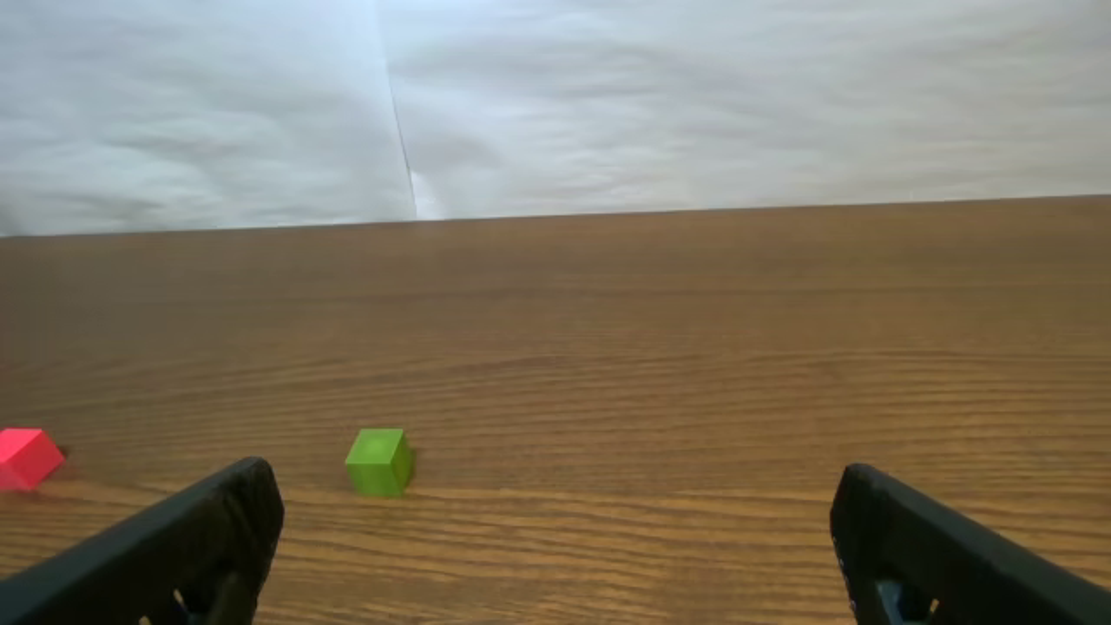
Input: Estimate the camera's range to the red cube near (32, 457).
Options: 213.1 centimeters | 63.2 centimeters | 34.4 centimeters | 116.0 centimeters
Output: 34.4 centimeters
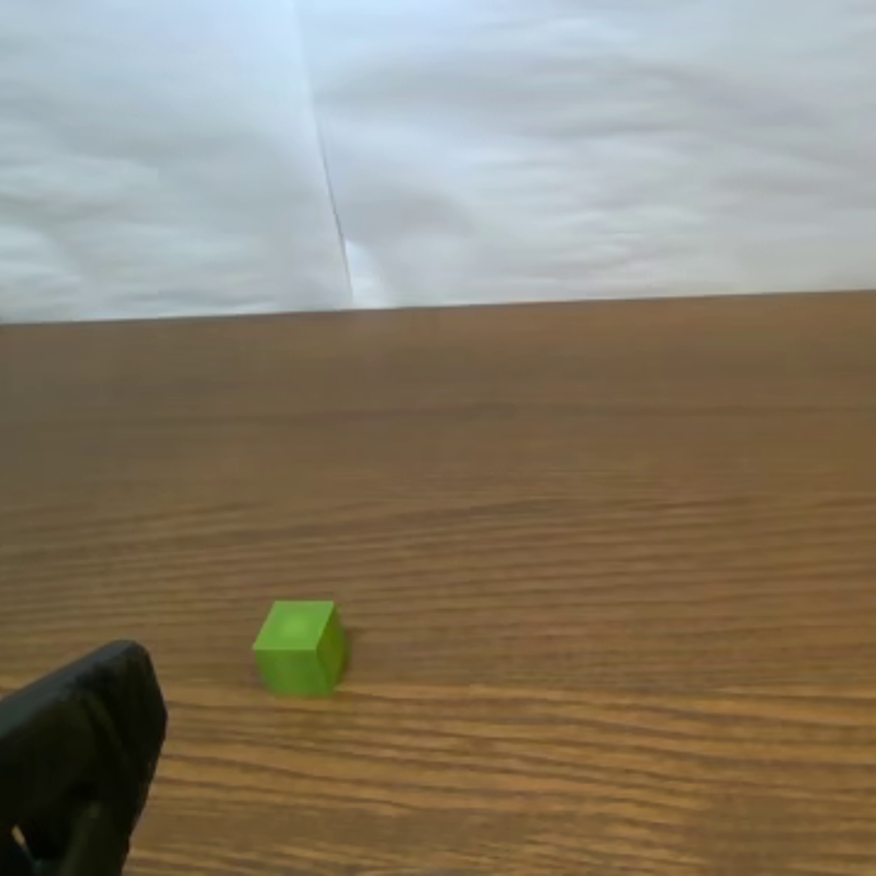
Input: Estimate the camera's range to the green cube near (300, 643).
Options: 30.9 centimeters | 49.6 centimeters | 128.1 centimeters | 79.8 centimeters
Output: 30.9 centimeters
